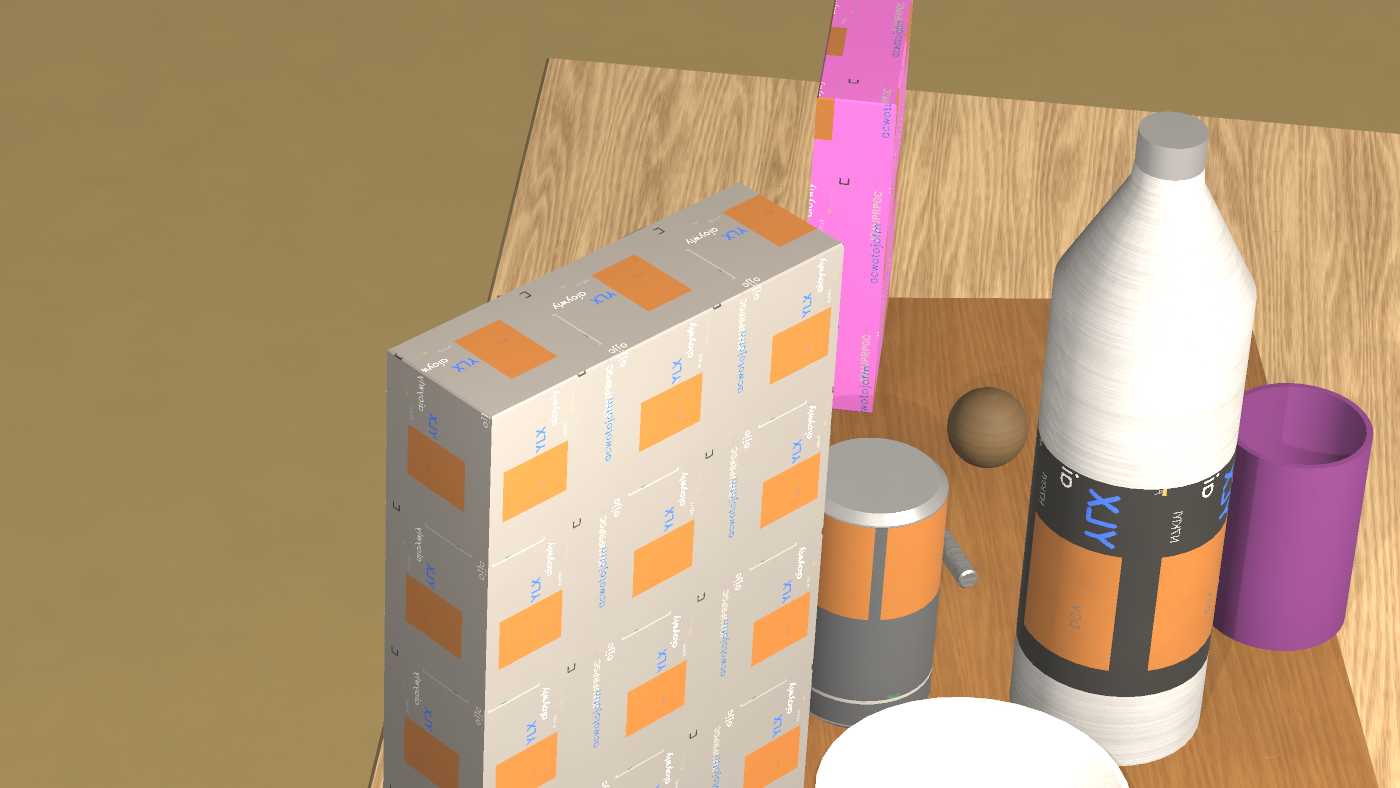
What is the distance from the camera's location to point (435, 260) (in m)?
3.858

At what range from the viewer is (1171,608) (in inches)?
82.15

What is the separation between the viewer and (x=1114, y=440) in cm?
203.3

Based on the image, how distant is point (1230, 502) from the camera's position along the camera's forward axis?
2180mm

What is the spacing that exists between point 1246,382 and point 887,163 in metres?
0.247

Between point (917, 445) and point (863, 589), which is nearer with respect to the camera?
point (863, 589)

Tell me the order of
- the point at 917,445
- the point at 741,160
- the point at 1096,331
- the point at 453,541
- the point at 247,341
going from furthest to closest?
the point at 247,341 > the point at 741,160 > the point at 917,445 > the point at 1096,331 > the point at 453,541

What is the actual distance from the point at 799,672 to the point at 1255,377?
0.468 meters

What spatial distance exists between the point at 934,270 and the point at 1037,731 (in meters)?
0.406

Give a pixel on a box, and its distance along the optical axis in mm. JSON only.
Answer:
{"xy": [861, 176], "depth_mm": 2275}

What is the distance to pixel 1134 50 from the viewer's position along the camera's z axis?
164.87 inches

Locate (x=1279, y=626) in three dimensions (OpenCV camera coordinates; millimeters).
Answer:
(271, 109, 2200)

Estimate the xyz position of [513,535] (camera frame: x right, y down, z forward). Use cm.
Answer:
(-7.2, 5.5, 182.6)

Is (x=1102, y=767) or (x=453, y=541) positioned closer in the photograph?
(x=453, y=541)

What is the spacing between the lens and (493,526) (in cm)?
181.5

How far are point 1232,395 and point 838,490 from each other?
0.182 metres

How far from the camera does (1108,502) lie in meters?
2.051

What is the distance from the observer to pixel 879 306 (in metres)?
2.316

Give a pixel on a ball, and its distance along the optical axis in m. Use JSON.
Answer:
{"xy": [987, 427], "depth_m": 2.293}
